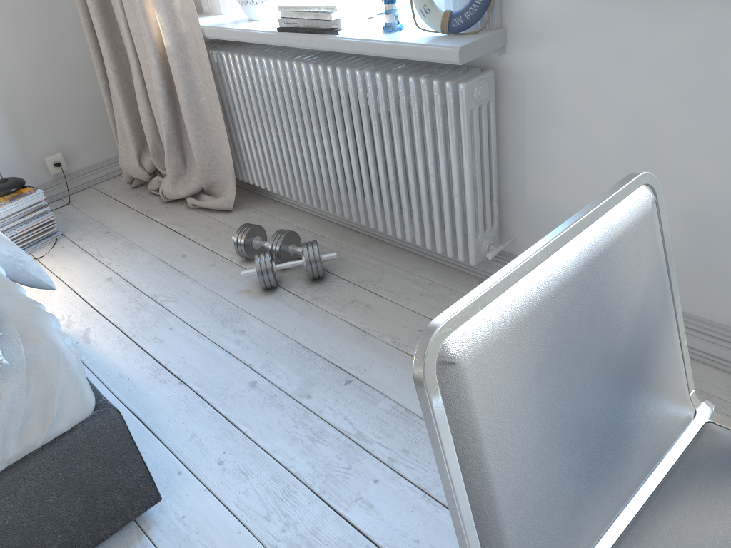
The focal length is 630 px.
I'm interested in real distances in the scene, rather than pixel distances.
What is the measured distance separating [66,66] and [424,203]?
6.86 ft

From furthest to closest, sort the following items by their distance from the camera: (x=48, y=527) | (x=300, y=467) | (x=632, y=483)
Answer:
1. (x=300, y=467)
2. (x=48, y=527)
3. (x=632, y=483)

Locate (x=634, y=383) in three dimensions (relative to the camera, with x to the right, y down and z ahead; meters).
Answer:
(0.32, 0.12, 0.74)

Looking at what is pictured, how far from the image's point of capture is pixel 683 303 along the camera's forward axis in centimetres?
159

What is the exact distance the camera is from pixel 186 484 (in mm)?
1474

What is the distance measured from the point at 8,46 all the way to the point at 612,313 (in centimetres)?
303

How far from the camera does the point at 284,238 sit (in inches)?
86.2

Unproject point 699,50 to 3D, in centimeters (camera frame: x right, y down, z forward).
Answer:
(68, -48, 129)

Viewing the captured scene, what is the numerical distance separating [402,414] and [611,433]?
876 millimetres

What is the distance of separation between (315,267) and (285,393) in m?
0.53

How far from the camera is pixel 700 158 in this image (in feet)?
4.57

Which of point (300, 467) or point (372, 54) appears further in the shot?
point (372, 54)

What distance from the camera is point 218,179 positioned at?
270cm

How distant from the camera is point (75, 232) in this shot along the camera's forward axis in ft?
9.08

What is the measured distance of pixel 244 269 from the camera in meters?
2.28

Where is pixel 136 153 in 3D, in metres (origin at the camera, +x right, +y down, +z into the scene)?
(-1.03, -0.60, 2.86)

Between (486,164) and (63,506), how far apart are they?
1.31 metres

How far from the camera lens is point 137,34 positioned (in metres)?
2.47

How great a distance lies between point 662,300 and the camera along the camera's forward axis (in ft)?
2.51

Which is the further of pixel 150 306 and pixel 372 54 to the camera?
pixel 150 306

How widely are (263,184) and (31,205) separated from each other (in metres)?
0.98

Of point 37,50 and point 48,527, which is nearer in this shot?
point 48,527

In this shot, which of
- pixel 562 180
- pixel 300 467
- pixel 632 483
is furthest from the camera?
pixel 562 180
